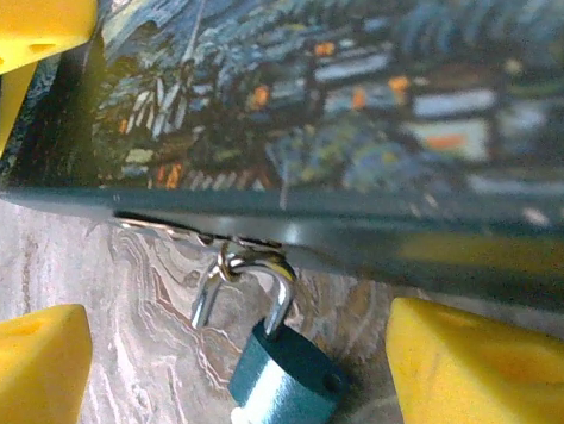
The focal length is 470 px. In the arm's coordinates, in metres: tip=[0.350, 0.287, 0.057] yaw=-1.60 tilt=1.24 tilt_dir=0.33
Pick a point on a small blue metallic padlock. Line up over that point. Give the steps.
Small blue metallic padlock: pixel (286, 386)
Spot straight below the gripper: (342, 351)
Error right in the image ≈ -0.007 m
Error up in the image ≈ -0.008 m
Image right, in the arm's axes = (cos(yaw), sin(yaw)) = (cos(-1.60), sin(-1.60)) = (-0.029, -1.000)
Image up, in the arm's axes = (-sin(yaw), cos(yaw)) = (1.000, -0.029)
Move = error right × image right + error up × image up = -0.007 × (-0.029, -1.000) + (-0.008) × (1.000, -0.029) = (-0.008, 0.007) m
New position = tip + move = (0.350, 0.287) + (-0.008, 0.007) = (0.342, 0.294) m
Distance to move = √((-0.008)² + 0.007²) = 0.011 m
Lined up already (within 0.02 m)? 0.011 < 0.02, so yes
